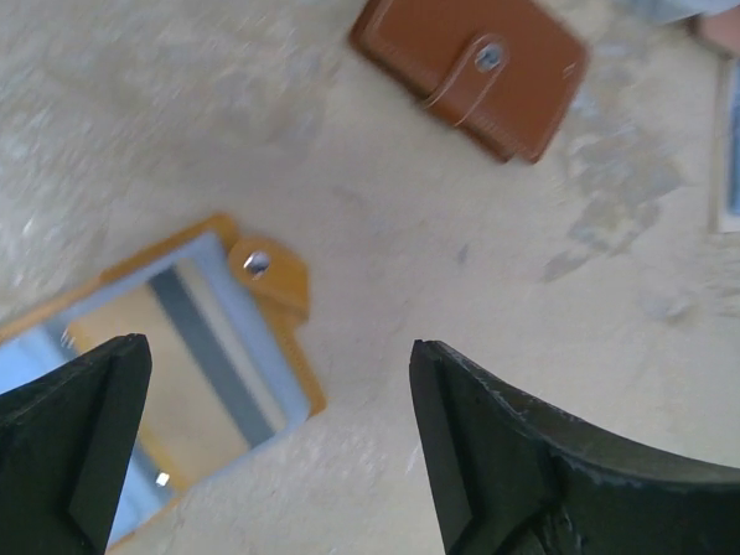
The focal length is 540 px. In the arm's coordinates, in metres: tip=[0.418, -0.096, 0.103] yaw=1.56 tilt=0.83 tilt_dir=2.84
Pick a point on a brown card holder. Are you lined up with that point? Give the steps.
Brown card holder: pixel (454, 29)
Spot straight below the gripper: (231, 310)
Gap right in the image ≈ 0.093 m
Gap up in the image ≈ 0.120 m
Image right, in the arm's axes = (cos(yaw), sin(yaw)) = (cos(1.56), sin(1.56)) = (0.011, 1.000)
Image up, in the arm's axes = (-sin(yaw), cos(yaw)) = (-1.000, 0.011)
Move = gap right × image right + gap up × image up = 0.093 × (0.011, 1.000) + 0.120 × (-1.000, 0.011) = (-0.119, 0.094) m
Goal = tip + move = (0.418, -0.096) + (-0.119, 0.094) = (0.299, -0.002) m
Distance to move = √((-0.119)² + 0.094²) = 0.152 m
Lined up (within 0.02 m)? 0.152 ≥ 0.02, so no
